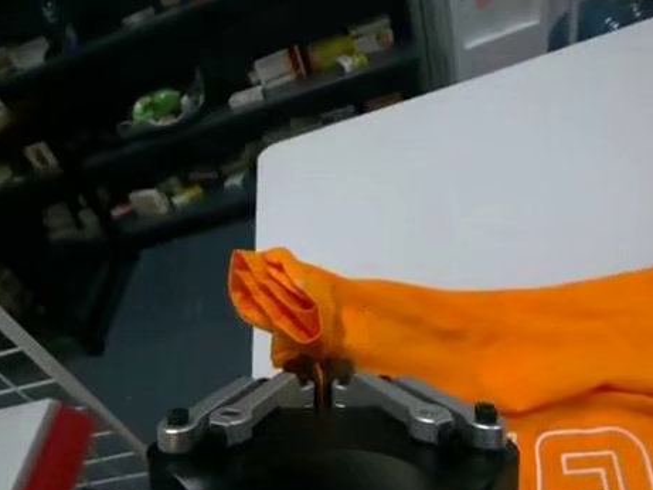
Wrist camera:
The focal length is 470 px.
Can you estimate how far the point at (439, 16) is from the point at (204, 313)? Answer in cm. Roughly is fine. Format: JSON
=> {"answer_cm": 126}
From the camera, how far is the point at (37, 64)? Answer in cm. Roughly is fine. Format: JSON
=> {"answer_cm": 156}
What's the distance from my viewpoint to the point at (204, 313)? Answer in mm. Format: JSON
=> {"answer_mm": 1632}
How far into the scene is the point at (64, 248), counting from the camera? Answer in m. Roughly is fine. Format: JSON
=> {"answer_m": 2.02}
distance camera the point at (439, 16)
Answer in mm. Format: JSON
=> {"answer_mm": 1535}
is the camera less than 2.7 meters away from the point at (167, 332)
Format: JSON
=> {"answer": true}
